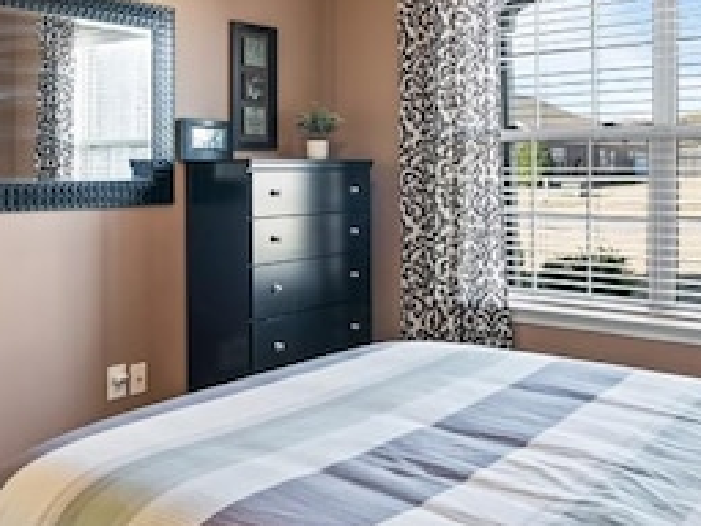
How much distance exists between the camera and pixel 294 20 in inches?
158

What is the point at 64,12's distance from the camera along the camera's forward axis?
3.06m

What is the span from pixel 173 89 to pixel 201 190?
459mm

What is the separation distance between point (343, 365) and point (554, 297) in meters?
1.62

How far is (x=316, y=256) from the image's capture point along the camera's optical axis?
3.66m

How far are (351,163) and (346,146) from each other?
42 cm

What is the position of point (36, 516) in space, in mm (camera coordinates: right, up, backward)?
(-518, -412, -1477)

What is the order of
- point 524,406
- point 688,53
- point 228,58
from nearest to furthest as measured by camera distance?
point 524,406 < point 688,53 < point 228,58

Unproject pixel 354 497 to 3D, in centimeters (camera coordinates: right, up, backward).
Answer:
(1, -38, -142)

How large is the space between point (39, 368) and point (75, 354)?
143 mm

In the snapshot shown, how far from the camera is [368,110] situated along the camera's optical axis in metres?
4.05

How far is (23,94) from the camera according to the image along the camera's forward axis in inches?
119

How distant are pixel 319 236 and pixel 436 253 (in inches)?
21.3

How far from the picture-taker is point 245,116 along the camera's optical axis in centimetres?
382

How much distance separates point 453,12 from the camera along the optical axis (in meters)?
3.58

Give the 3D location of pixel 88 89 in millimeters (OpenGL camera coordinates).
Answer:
(-1011, 691, -3203)

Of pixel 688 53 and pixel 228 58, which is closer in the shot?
pixel 688 53

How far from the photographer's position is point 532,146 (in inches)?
142

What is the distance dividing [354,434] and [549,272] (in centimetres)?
209

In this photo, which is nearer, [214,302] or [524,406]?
[524,406]

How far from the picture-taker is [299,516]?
1.34 meters

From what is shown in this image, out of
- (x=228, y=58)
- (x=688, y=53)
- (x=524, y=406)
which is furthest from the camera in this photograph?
(x=228, y=58)
